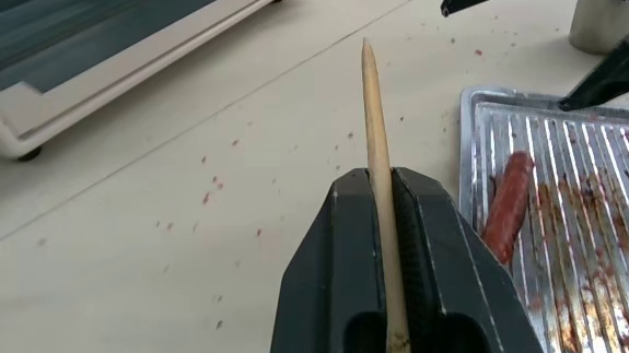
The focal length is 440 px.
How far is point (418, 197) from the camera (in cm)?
7.8
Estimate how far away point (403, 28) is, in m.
0.406
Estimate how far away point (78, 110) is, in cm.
28.4
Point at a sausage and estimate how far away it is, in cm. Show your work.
Location: (507, 203)
Edges: (492, 201), (525, 211)
Apparent span = √((525 - 492)² + (211 - 201)²) = 34 px
Actual span ≈ 1.8 cm
Distance = focal length × actual span / apparent span = 440 × 1.8 / 34 = 23.3 cm
